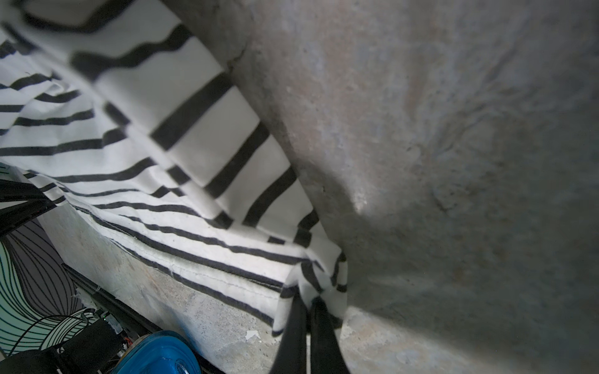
**Distance of the surface at column 271, row 69 from the lens?**
7.3 centimetres

**Depth estimate for the surface at column 444, row 338, please.**
7.9 centimetres

**Distance of the surface at column 376, row 158 from the lens?**
6.8 centimetres

**Estimate depth: the surface at column 472, row 333.**
7.3 centimetres

**Tell me the distance between the camera and the surface at column 440, row 342.**
8.0 centimetres

**Where along the depth axis is the surface at column 462, row 335, counting from the camera?**
7.5 centimetres

**The surface at column 551, row 358 is how far from the camera?**
6.4 centimetres

**In three-dimensional space, how far apart are the surface at column 462, row 335 and the surface at column 376, row 158?**
6.8 centimetres

